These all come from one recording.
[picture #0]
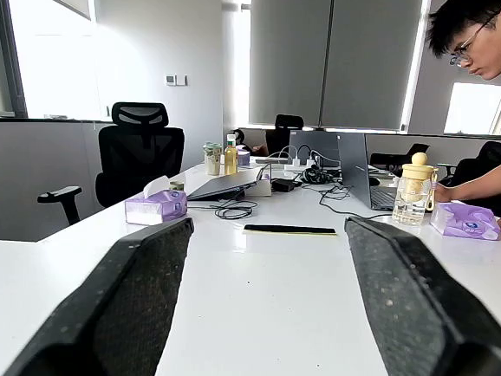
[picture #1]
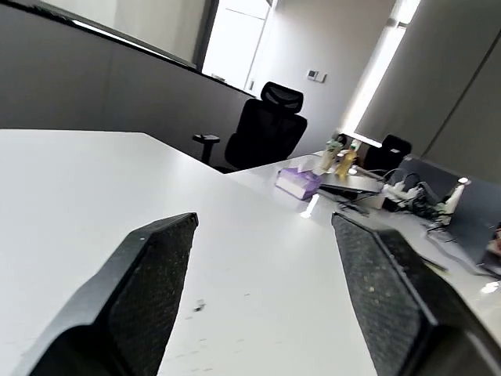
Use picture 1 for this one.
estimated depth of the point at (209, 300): 24.1 cm
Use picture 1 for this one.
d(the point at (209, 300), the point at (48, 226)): 18.7 cm
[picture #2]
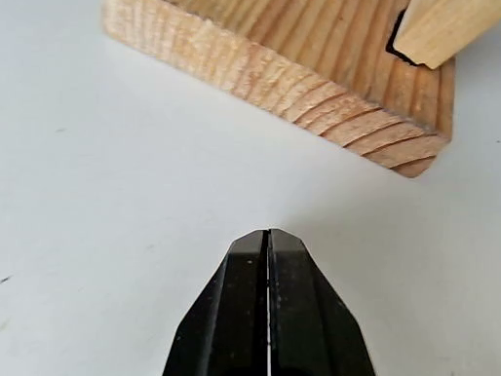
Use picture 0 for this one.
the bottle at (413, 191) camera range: 64.9 cm
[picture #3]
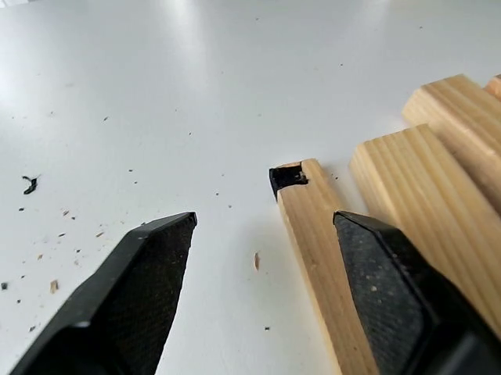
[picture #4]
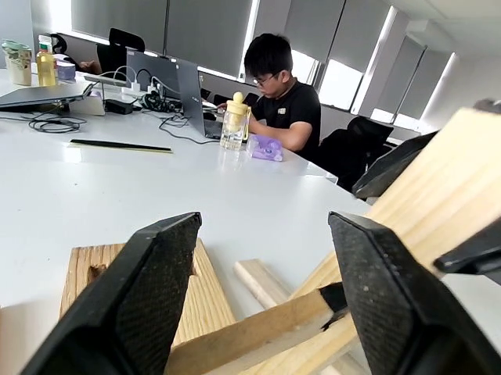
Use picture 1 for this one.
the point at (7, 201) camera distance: 25.9 cm
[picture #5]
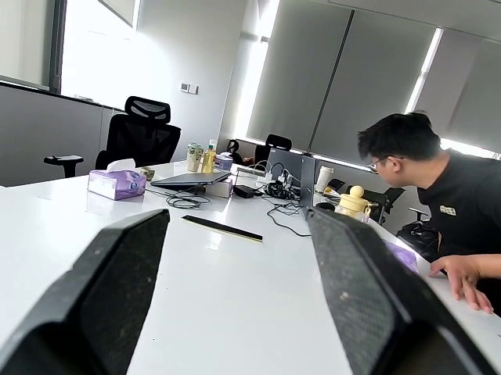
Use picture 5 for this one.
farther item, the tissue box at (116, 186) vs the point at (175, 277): the tissue box at (116, 186)
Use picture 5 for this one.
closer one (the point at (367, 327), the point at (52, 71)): the point at (367, 327)
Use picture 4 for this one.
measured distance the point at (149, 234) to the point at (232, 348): 5.3 cm
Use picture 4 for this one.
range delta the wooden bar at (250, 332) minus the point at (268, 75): -96.1 cm
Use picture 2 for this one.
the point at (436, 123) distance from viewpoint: 12.2 cm
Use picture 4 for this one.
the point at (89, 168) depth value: 44.7 cm
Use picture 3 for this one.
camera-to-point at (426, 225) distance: 9.4 cm
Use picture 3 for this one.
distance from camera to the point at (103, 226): 11.6 cm
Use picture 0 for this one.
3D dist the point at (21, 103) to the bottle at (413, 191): 192.3 cm
